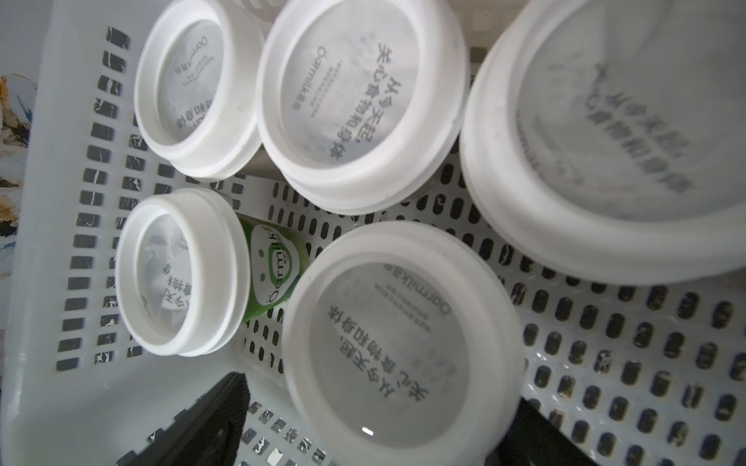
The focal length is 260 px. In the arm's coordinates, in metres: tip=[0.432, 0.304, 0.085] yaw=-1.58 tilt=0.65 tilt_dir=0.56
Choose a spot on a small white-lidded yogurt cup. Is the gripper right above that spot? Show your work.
Small white-lidded yogurt cup: pixel (363, 83)
Going straight down, the gripper lands at: (363, 384)
Error right in the picture ≈ 0.007 m
Error up in the picture ≈ 0.095 m
Picture right, in the arm's axes = (cos(yaw), sin(yaw)) = (cos(-1.58), sin(-1.58)) = (-0.009, -1.000)
Picture up, in the arm's axes = (-sin(yaw), cos(yaw)) = (1.000, -0.009)
Move = error right * picture right + error up * picture up = 0.007 * (-0.009, -1.000) + 0.095 * (1.000, -0.009) = (0.095, -0.008) m
New position = tip + move = (0.432, 0.304) + (0.095, -0.008) = (0.527, 0.296) m
Distance to move = sqrt(0.095^2 + (-0.008)^2) = 0.095 m
Lined up (within 0.02 m)? 0.095 >= 0.02, so no
